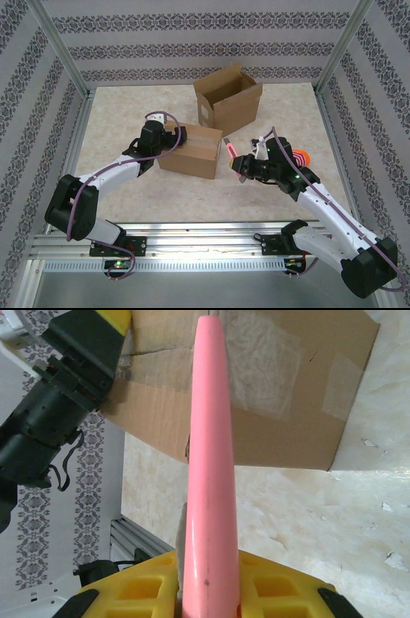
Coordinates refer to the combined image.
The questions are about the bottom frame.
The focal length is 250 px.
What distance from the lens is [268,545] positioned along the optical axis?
0.30 m

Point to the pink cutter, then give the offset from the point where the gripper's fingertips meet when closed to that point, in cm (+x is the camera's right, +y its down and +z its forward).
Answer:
(211, 470), offset (0.1, -3.4, -3.0)

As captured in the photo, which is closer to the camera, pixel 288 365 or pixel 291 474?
pixel 288 365

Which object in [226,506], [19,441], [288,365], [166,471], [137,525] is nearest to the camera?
[226,506]

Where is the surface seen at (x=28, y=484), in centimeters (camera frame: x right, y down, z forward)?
(-19.0, 1.9, 26.8)

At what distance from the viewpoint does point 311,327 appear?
0.558 feet

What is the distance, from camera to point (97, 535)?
0.76 metres

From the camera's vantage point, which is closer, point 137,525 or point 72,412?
point 72,412

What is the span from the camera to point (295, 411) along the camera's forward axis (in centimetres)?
18.7

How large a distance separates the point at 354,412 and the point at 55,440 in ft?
0.96

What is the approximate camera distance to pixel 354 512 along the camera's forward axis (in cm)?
22.5

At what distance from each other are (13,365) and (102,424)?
248 mm

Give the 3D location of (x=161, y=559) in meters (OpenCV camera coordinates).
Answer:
(-0.014, 0.030, 0.082)

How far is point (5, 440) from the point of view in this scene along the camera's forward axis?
0.24 metres

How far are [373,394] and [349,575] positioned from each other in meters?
0.16

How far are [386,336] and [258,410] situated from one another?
0.14m

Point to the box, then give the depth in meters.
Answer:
(269, 393), 0.167 meters

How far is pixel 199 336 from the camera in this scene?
78mm

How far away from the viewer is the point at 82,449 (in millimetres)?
721
